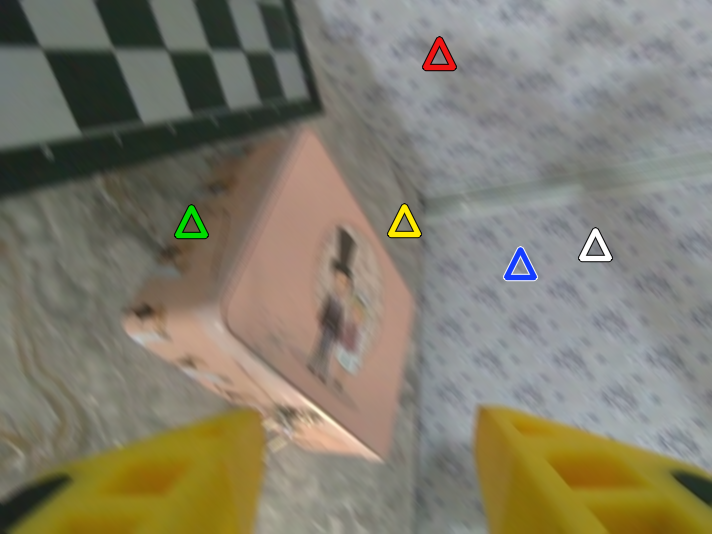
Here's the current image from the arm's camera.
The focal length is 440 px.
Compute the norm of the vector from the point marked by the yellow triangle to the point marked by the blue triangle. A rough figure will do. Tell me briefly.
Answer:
approx 23 cm
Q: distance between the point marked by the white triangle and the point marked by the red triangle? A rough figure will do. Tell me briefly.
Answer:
They're about 42 cm apart.
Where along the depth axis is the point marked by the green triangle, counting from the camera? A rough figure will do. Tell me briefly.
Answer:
About 31 cm from the camera.
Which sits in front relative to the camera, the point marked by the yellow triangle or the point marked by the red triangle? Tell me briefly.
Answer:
The closer one is the point marked by the red triangle.
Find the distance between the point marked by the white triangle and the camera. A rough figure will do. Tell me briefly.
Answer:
It's 74 cm away.
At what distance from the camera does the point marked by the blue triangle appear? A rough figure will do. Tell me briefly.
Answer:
I'd estimate 79 cm.
